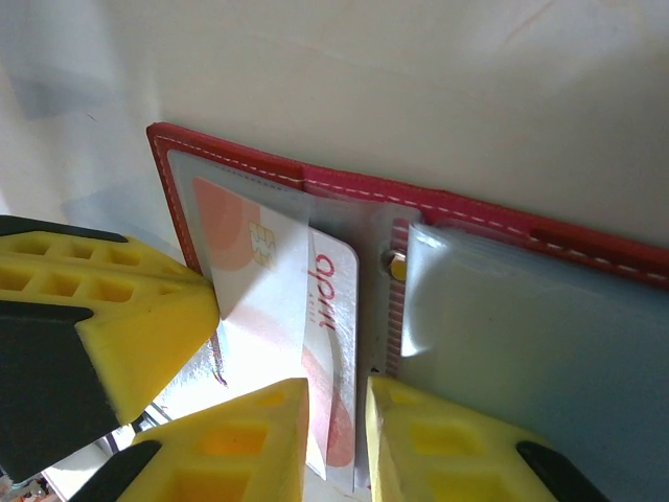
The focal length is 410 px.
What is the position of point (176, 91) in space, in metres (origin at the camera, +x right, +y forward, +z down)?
(-0.039, 0.101, -0.040)

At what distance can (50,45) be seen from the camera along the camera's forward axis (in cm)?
13.2

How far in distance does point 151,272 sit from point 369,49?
91 mm

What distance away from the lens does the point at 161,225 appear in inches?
5.54

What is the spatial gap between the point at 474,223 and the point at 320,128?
34 millimetres

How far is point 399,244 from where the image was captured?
0.248 feet

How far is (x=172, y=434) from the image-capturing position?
66 mm

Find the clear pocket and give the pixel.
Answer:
(241, 192)

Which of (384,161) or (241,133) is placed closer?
(384,161)

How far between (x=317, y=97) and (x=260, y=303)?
2.23 inches

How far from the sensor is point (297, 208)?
0.086 metres

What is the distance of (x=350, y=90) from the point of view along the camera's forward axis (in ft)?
0.230

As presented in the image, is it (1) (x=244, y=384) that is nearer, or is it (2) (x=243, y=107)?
(2) (x=243, y=107)

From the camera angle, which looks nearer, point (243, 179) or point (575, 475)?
point (575, 475)

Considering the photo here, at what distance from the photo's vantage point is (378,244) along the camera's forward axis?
0.257 ft

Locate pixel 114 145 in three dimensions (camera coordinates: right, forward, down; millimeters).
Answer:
(-73, 136, -35)

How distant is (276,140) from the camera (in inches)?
3.42

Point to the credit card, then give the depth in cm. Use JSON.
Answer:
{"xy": [329, 303], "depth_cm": 9.0}

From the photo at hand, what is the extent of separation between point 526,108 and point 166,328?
0.100 metres
